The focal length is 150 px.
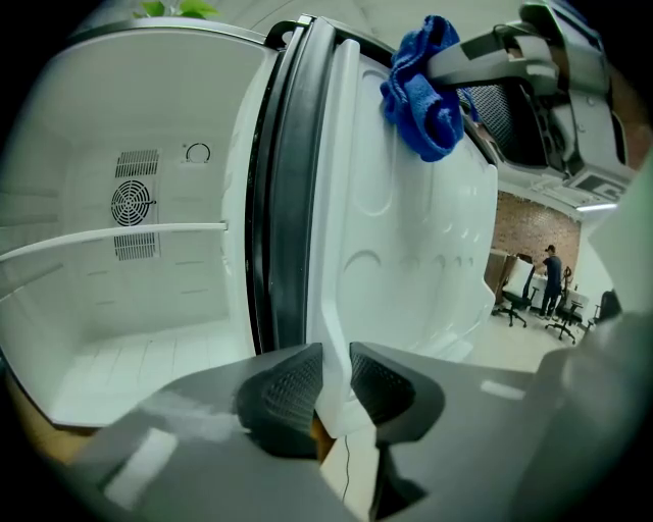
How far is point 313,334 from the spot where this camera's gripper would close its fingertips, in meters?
0.022

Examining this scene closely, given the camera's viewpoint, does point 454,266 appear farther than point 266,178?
Yes

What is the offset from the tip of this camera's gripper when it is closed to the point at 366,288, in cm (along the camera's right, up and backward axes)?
(2.5, 3.2, -3.2)

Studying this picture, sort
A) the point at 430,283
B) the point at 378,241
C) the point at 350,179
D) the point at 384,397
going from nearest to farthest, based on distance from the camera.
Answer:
the point at 384,397, the point at 350,179, the point at 378,241, the point at 430,283

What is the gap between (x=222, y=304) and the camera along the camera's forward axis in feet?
0.948

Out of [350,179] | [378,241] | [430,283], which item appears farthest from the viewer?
[430,283]

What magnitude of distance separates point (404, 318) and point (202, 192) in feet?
1.289

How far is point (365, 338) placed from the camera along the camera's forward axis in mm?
163

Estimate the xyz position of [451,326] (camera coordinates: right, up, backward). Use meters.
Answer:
(0.243, -0.125, -0.255)

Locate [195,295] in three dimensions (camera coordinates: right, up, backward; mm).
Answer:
(-281, -62, -254)

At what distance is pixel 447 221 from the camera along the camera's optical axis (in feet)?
0.560

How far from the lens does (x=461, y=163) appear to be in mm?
160

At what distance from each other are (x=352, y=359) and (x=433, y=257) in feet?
0.510

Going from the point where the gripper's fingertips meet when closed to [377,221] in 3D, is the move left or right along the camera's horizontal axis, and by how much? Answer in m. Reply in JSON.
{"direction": "right", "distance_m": 0.031}

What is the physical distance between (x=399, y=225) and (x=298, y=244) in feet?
0.325

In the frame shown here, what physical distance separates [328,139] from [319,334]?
13.2 cm

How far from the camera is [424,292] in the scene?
0.185 meters

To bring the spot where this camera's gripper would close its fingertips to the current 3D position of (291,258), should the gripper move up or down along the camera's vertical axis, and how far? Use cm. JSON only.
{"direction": "up", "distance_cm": 5.8}

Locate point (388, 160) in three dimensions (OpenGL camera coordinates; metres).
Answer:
(0.049, 0.092, -0.116)

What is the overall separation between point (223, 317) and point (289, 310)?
0.965ft

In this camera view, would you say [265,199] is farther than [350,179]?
No

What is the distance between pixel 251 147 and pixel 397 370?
186mm

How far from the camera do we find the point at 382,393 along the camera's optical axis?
0.072 meters

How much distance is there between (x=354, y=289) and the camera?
136 millimetres

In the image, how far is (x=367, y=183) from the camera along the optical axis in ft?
0.374

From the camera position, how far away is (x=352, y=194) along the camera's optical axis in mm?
111

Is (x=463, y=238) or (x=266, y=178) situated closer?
(x=266, y=178)
